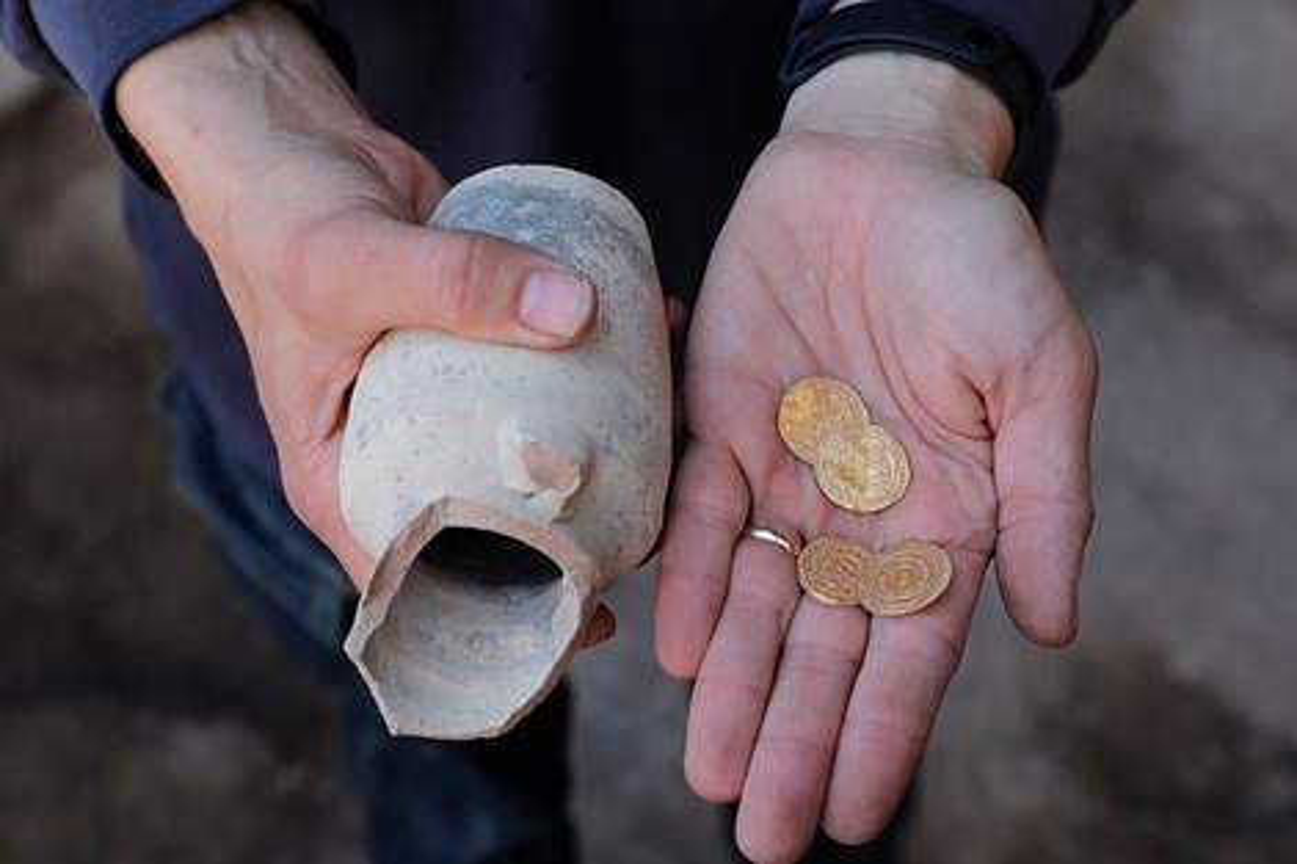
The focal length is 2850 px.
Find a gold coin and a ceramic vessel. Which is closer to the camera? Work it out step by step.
Gold coin: pixel (862, 470), depth ≈ 64.0 cm
Ceramic vessel: pixel (506, 470), depth ≈ 57.1 cm
Comparison: 57.1 < 64.0
Answer: ceramic vessel
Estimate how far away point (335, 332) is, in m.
0.60
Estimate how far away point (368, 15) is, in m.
0.68
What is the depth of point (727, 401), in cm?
64.5
